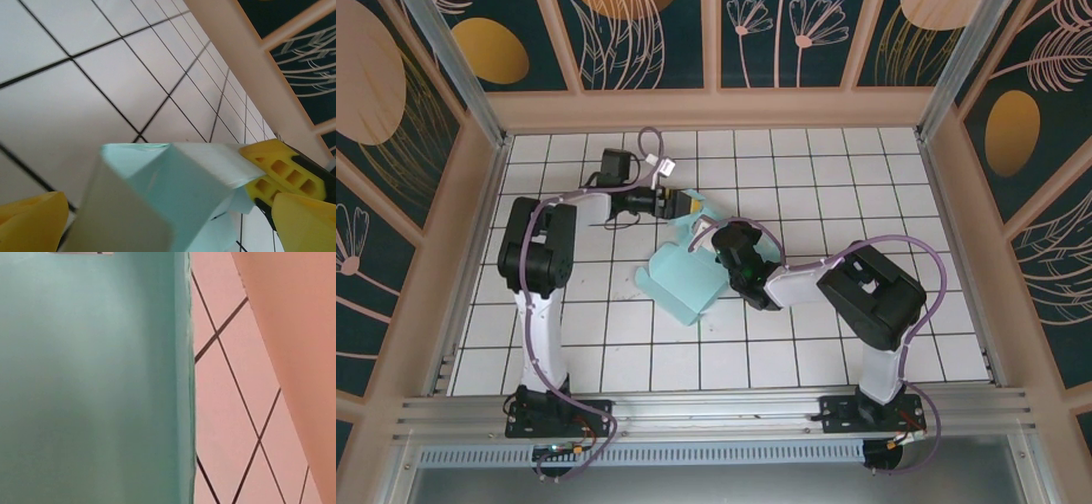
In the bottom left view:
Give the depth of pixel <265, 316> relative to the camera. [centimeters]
45.3 centimeters
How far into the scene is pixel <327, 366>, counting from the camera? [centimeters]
45.6 centimeters
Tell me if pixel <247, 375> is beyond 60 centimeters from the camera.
No
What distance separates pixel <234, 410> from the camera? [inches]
13.5 inches
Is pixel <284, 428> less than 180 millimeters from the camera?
No
